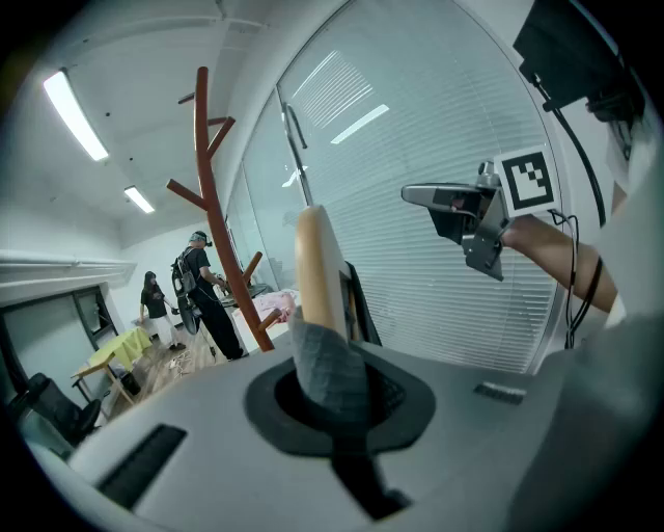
Point (348,184) lies at roughly 67.2 centimetres from the camera.
Measured from the camera, point (248,312) is 30.1 centimetres away.
In camera coordinates, point (205,178) has a depth of 23.3 centimetres.
Looking through the camera, point (364,239) is about 71.2 centimetres away.
The estimated depth of point (396,227) from the camera is 57.8 centimetres.
Of point (283,188) and point (252,238), the one in front from the camera's view is point (283,188).
The 3D distance between point (252,238) and point (205,178) comes to 202.5 centimetres.
Between point (248,312) and point (348,184), the distance is 64.8 centimetres.
